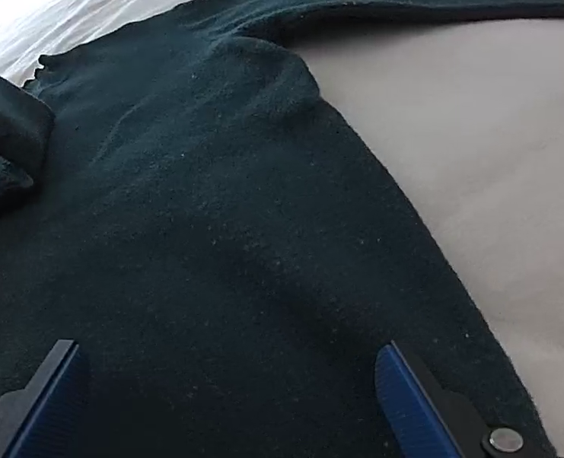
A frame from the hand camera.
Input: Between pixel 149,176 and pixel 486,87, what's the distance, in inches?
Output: ~7.1 in
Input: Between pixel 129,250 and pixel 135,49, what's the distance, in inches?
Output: ~9.5 in
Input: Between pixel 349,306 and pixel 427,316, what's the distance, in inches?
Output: ~1.0 in
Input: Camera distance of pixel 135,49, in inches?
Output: ~14.7 in
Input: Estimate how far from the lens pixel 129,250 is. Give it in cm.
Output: ~21.0 cm
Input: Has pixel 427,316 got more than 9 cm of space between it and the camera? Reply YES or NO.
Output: YES
